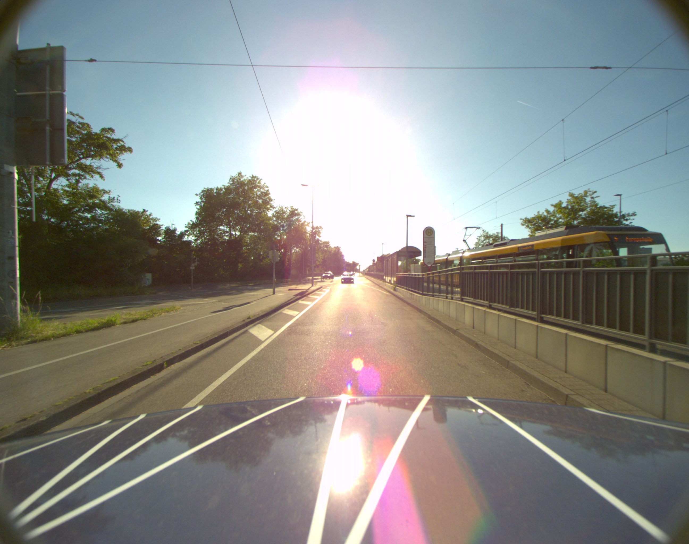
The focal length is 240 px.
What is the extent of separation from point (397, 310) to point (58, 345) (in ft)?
32.6

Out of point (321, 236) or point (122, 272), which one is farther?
point (321, 236)

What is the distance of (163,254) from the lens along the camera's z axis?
27.4 meters

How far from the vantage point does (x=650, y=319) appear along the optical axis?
232 cm

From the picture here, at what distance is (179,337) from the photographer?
5956 millimetres

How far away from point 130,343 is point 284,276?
43746mm

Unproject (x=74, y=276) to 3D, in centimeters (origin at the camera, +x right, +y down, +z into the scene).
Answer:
(-1873, 13, 1668)

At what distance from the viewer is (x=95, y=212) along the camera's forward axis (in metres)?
15.9

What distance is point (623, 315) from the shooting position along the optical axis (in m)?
2.58

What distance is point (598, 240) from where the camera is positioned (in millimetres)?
9215

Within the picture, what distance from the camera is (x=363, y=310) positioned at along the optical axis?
1009cm

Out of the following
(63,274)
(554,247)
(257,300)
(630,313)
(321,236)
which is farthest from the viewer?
(321,236)

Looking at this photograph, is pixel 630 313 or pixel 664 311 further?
pixel 630 313

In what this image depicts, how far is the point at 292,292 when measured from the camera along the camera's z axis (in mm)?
19408

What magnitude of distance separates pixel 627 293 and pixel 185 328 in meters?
8.90

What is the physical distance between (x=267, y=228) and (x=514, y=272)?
31.8m

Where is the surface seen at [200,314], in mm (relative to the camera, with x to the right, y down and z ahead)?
(-5888, 1600, 9784)

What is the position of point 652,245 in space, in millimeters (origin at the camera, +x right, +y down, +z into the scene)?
(10701, -1010, 8440)

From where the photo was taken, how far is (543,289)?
145 inches

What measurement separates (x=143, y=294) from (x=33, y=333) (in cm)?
1497

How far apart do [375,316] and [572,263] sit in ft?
39.9

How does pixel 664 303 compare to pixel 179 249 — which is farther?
pixel 179 249

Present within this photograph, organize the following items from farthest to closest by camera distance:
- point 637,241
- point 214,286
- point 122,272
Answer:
point 214,286 → point 122,272 → point 637,241
